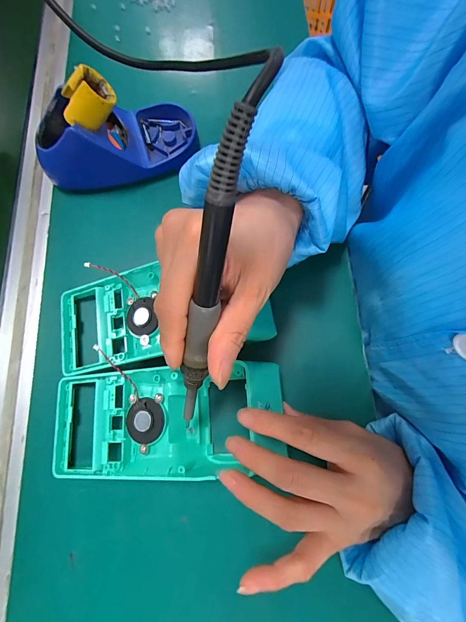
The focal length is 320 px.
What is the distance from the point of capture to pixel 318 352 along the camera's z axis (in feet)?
0.99

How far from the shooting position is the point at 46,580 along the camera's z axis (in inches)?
9.71

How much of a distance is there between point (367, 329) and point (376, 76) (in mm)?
192

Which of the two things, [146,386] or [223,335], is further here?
[146,386]

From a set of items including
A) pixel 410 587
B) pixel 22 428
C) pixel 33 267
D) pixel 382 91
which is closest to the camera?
pixel 410 587

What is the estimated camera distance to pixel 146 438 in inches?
9.98

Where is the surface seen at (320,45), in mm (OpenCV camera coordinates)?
(70, -213, 255)

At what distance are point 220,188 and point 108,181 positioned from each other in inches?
10.08

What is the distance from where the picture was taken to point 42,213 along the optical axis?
1.094ft

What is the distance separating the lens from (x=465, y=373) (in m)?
0.19

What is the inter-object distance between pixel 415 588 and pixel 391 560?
19mm

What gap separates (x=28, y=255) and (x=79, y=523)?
0.823ft

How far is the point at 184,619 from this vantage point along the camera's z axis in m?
0.25

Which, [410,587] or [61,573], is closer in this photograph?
[410,587]

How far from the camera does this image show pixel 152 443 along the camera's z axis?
253mm

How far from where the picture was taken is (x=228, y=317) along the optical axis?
174 mm

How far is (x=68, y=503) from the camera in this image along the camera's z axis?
256 mm

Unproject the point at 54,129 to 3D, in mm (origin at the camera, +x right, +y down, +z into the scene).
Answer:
(-178, -181, 317)

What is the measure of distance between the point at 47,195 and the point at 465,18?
1.190 ft

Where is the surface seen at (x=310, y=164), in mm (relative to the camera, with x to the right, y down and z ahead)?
(51, -97, 211)

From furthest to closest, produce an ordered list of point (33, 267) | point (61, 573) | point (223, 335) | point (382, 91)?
point (33, 267), point (61, 573), point (382, 91), point (223, 335)

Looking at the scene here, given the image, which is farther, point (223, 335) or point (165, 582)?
point (165, 582)

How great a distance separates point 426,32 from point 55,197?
34.3 cm
